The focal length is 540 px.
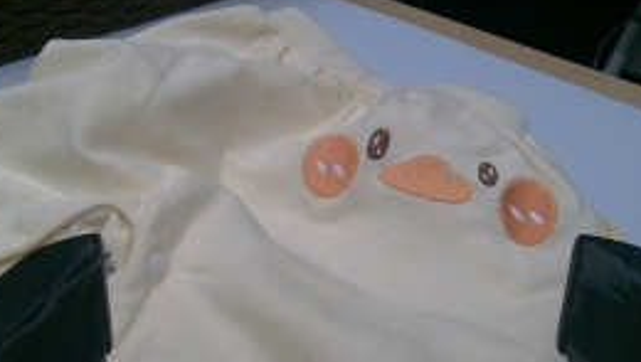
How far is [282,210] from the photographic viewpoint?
234 mm

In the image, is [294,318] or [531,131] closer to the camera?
[294,318]

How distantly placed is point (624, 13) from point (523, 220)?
1.604 m

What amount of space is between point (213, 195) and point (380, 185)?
0.073 metres

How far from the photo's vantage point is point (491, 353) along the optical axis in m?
0.199

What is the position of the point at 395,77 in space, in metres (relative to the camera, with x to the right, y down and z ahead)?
(0.052, -0.072, 0.386)

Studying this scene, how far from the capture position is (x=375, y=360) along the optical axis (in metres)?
0.183

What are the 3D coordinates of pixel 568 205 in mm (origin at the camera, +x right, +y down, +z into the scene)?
(105, 11, 234)

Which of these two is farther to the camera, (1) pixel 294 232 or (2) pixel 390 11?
(2) pixel 390 11

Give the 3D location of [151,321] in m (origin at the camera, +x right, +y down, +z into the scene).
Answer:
(-0.055, 0.046, 0.168)

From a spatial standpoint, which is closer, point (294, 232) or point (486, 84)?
point (294, 232)

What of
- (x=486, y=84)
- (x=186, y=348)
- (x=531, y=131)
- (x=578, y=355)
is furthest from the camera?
(x=486, y=84)

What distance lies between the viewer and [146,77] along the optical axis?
9.32 inches

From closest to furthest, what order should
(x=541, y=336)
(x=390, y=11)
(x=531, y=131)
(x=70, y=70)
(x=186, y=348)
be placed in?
(x=186, y=348)
(x=541, y=336)
(x=70, y=70)
(x=531, y=131)
(x=390, y=11)

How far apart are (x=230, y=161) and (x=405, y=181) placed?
0.258 feet

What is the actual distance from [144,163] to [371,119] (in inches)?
4.16

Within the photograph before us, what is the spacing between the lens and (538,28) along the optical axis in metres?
1.755

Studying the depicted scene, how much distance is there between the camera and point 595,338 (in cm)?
8.6

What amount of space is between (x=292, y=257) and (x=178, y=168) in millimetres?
63

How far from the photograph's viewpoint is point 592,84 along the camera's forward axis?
458 mm

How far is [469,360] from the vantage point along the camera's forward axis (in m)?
0.194

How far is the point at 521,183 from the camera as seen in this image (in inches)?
9.29
